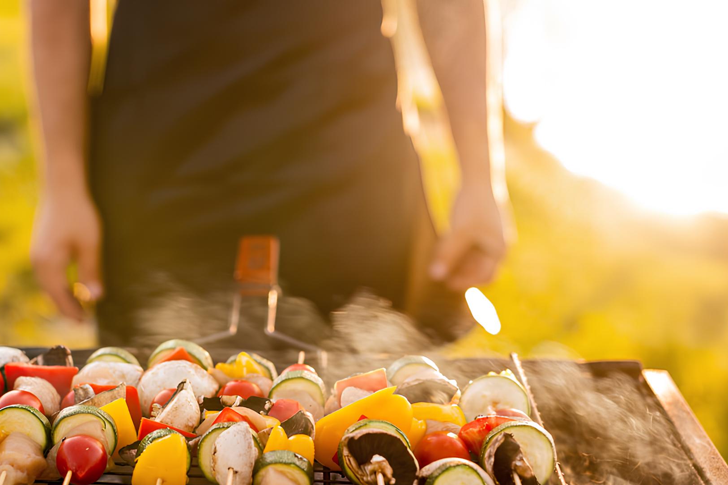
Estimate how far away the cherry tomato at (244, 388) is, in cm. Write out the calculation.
Endpoints: (220, 390), (265, 394)
Real size ~ 3.3 cm
Size in the image = sqrt((265 - 220)**2 + (394 - 390)**2) = 45 px
Focal length ~ 1380 px
Distance from the camera = focal length * real size / size in the image = 1380 * 3.3 / 45 = 101.2 cm
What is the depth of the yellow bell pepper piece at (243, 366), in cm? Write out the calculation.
Endpoints: (215, 368), (266, 366)
Real size ~ 3.8 cm
Size in the image = sqrt((266 - 215)**2 + (368 - 366)**2) = 51 px
Distance from the camera = focal length * real size / size in the image = 1380 * 3.8 / 51 = 102.8 cm
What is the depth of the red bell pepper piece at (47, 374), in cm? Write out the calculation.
Endpoints: (3, 368), (77, 373)
Real size ~ 5.5 cm
Size in the image = sqrt((77 - 3)**2 + (373 - 368)**2) = 74 px
Distance from the camera = focal length * real size / size in the image = 1380 * 5.5 / 74 = 102.6 cm
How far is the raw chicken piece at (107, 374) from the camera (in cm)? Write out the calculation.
Endpoints: (76, 374), (142, 373)
Real size ~ 4.9 cm
Size in the image = sqrt((142 - 76)**2 + (374 - 373)**2) = 66 px
Distance from the camera = focal length * real size / size in the image = 1380 * 4.9 / 66 = 102.5 cm
